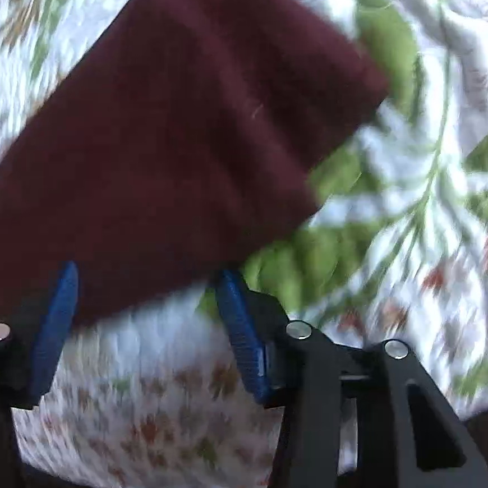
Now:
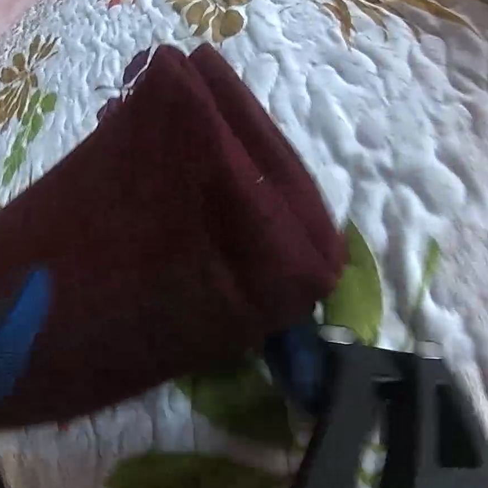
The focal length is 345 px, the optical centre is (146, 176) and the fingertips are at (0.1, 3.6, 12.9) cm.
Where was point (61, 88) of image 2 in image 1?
out of view
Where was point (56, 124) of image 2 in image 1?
[74, 9]
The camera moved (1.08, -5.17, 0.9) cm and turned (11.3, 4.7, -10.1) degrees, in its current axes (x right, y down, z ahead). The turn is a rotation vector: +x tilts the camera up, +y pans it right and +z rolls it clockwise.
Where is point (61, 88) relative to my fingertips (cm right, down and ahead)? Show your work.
Same point in image 1: out of view, so can't triangulate
Depth ≈ 27.1 cm
Right of the camera ≈ -6.9 cm
Down from the camera ≈ -7.2 cm
From the fingertips = (right, down, depth) - fingertips = (-6.9, -7.2, 27.1) - (0.1, 3.6, 12.9) = (-7.0, -10.8, 14.2) cm
Would the fingertips close on that exact spot? no
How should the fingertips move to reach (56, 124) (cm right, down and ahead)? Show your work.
Same point in image 1: (74, 9)
Lens distortion: too large to triangulate
Depth ≈ 24.7 cm
Right of the camera ≈ -6.7 cm
Down from the camera ≈ -3.8 cm
From the fingertips = (right, down, depth) - fingertips = (-6.7, -3.8, 24.7) - (0.1, 3.6, 12.9) = (-6.8, -7.4, 11.8) cm
Would the fingertips close on that exact spot? no
